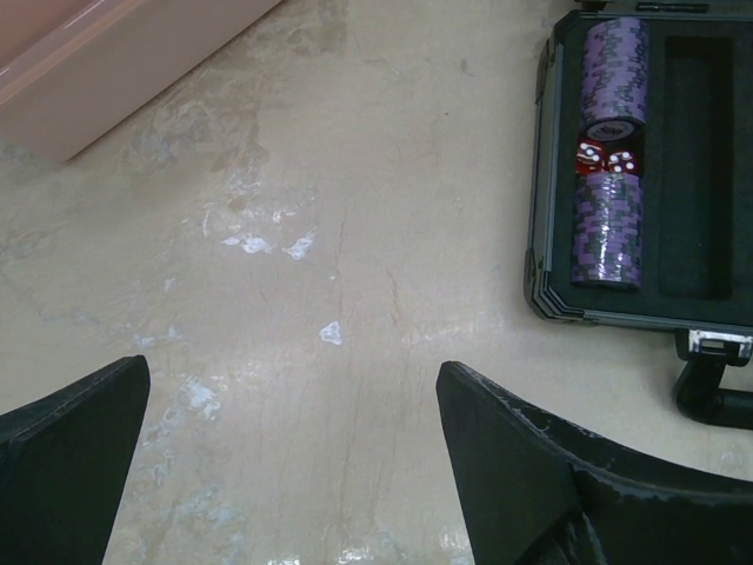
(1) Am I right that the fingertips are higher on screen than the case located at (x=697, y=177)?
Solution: no
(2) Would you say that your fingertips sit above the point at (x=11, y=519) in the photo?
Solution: yes
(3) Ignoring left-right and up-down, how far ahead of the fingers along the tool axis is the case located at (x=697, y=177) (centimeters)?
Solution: approx. 19.3 centimeters
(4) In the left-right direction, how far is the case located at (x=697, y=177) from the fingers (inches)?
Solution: 10.1 inches right
